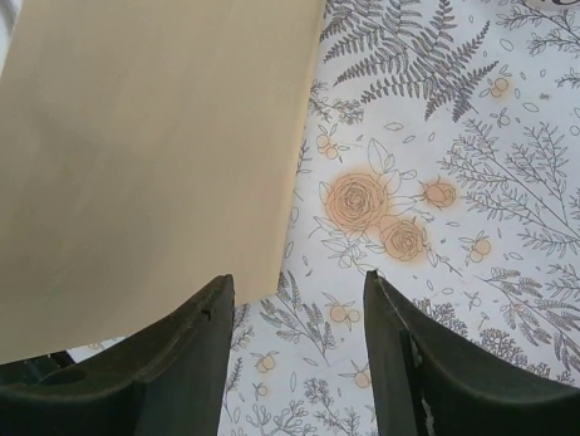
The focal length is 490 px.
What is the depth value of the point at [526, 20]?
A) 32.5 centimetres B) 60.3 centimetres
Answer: A
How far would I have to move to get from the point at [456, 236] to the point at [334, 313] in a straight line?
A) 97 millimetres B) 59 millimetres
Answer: A
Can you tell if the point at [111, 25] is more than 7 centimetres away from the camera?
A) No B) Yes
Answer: B
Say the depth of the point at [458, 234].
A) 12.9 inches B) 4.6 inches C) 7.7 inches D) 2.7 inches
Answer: A
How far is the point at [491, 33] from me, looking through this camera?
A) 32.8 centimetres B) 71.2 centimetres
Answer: A
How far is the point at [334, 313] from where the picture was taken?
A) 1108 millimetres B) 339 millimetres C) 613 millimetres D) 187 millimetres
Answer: B
